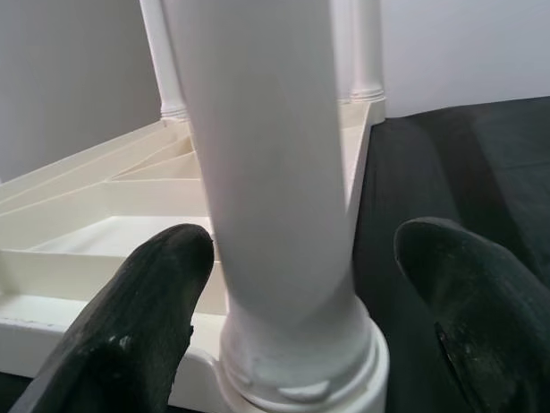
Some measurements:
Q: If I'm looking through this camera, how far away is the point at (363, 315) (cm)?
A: 9.7
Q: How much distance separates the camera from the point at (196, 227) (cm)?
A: 9.5
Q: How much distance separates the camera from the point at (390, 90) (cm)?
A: 50.7
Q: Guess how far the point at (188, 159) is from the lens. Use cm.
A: 36.2
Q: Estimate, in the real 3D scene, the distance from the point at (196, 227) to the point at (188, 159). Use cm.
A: 28.0
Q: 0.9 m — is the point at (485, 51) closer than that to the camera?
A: Yes
